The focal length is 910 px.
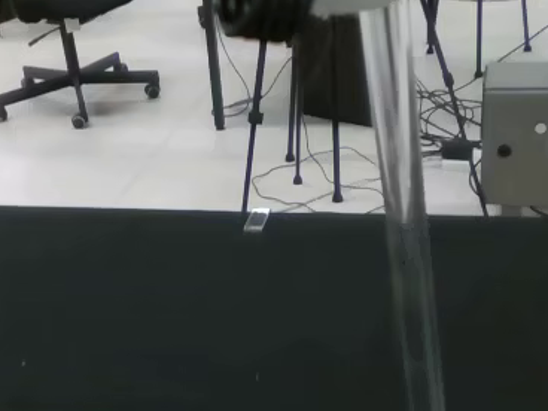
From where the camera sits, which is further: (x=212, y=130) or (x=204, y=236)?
(x=212, y=130)

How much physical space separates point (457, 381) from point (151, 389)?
20.7 centimetres

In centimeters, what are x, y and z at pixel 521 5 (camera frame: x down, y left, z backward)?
(-89.0, -109.7, -421.6)

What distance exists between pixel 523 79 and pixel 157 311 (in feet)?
5.453

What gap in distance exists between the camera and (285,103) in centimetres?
327.5

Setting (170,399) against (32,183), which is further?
(32,183)

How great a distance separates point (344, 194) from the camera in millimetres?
2577

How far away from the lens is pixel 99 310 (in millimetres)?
724

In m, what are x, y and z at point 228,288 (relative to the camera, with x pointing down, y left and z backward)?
(0.068, 0.037, -0.743)

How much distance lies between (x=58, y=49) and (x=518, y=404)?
3.897 metres

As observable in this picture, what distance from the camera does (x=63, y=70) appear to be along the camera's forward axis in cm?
347.4

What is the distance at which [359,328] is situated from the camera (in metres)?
0.677

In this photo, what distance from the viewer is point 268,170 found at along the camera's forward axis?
275.7 centimetres

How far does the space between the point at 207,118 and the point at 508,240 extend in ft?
8.225

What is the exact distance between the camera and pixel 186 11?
4.660 metres

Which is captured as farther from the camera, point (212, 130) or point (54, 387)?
point (212, 130)

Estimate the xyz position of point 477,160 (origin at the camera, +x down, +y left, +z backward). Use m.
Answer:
(-0.129, -0.581, -2.677)

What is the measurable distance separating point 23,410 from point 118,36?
3.890m

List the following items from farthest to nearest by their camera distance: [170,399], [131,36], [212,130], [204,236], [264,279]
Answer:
[131,36] > [212,130] > [204,236] > [264,279] > [170,399]

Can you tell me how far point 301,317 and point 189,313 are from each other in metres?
0.089

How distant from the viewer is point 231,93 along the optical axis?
338.0 centimetres

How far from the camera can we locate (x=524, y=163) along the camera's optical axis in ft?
7.232

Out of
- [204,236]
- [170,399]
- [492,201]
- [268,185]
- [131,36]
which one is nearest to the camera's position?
[170,399]
